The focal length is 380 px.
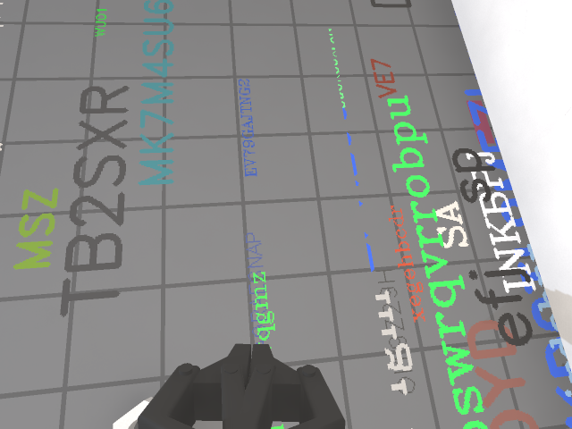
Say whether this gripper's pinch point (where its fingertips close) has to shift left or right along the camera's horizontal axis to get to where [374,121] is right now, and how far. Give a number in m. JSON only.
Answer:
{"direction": "right", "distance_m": 0.071}

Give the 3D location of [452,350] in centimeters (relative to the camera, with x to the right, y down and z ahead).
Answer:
(8.9, 7.3, 20.1)

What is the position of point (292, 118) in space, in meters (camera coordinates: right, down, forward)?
(0.004, -0.061, 0.240)

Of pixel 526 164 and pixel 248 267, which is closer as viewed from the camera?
pixel 248 267

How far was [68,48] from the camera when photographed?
0.790 ft

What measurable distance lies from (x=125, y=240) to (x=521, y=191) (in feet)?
0.768

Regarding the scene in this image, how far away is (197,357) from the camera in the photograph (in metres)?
0.187

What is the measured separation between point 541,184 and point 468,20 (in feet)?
0.445

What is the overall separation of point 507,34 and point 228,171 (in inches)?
7.61

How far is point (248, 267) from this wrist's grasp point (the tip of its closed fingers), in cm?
6.6

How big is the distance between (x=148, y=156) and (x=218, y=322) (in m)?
0.104

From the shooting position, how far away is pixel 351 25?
27.2 cm

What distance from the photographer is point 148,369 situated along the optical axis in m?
0.183

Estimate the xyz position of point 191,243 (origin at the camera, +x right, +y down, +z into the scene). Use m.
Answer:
(-0.051, 0.016, 0.206)

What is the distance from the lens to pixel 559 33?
19.9 centimetres

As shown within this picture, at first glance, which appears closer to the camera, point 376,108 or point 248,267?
point 248,267

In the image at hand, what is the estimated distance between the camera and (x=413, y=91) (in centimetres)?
25.8

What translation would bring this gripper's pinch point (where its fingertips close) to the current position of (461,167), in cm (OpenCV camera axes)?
(12.5, -8.6, 9.5)

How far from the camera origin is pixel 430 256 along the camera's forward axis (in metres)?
0.218

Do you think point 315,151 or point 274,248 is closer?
point 274,248

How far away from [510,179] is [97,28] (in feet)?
0.934

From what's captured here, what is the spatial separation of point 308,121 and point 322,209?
60mm

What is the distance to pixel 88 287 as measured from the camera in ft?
0.633

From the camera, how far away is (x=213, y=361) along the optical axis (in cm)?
18.7
